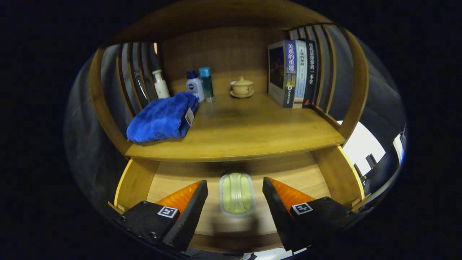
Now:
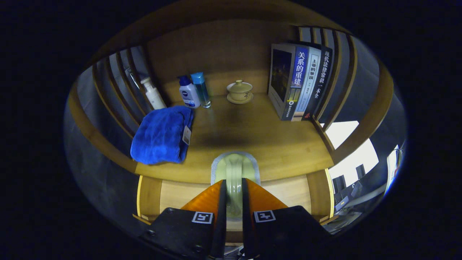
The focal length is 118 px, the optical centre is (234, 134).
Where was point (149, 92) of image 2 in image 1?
[158, 83]
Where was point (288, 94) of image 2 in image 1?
[285, 79]
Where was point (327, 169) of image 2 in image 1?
[339, 147]
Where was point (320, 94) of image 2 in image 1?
[314, 79]
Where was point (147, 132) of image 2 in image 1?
[149, 112]
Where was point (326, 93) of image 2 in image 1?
[319, 79]
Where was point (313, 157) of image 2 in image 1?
[322, 133]
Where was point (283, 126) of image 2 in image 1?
[285, 111]
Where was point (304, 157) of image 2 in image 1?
[312, 133]
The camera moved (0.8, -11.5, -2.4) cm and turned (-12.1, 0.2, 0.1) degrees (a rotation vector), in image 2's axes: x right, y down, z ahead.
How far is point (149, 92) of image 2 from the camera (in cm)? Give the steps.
Same point in image 1: (158, 83)
Lens distortion: too large to triangulate
Depth: about 29.9 cm
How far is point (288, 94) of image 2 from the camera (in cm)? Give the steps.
Same point in image 1: (285, 79)
Lens distortion: too large to triangulate
Depth: about 25.6 cm
